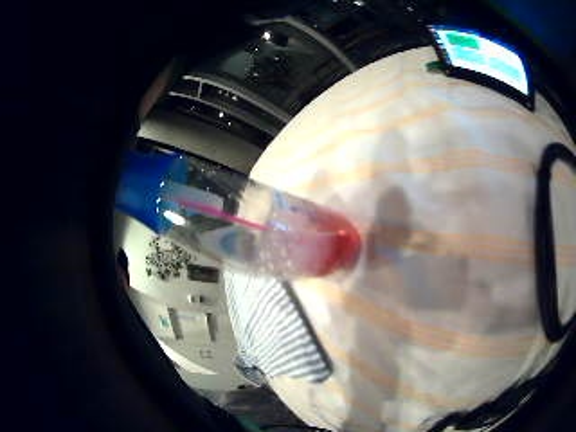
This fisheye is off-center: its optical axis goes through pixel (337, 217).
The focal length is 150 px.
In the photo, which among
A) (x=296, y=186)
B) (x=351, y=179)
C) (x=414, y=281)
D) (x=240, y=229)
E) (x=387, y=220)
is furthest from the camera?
(x=296, y=186)

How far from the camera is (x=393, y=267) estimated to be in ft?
0.360

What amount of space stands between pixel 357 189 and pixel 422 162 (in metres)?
0.073

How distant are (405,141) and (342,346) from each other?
0.725 ft

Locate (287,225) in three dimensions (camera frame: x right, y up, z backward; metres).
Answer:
(-0.030, -0.005, -0.083)

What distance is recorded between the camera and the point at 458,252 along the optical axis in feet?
0.261

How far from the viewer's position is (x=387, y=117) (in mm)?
153

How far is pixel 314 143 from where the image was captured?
0.260 metres

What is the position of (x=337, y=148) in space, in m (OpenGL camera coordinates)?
(0.000, 0.102, -0.203)

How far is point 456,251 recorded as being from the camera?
8.1 cm

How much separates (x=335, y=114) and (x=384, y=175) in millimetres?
199

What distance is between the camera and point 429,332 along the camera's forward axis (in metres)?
0.073

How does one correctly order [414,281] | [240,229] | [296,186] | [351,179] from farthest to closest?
[296,186]
[351,179]
[414,281]
[240,229]

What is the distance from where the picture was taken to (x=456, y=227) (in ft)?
0.277

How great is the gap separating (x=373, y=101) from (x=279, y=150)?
1.086 feet

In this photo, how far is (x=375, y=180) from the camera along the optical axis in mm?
144

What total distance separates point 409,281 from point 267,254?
10.1 centimetres

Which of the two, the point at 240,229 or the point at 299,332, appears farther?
the point at 299,332

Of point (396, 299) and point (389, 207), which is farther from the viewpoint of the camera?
point (389, 207)

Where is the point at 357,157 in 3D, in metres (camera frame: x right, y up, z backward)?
(0.024, 0.073, -0.169)

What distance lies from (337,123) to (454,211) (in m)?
0.231

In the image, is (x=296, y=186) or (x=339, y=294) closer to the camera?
(x=339, y=294)

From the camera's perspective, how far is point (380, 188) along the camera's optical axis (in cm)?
13.7
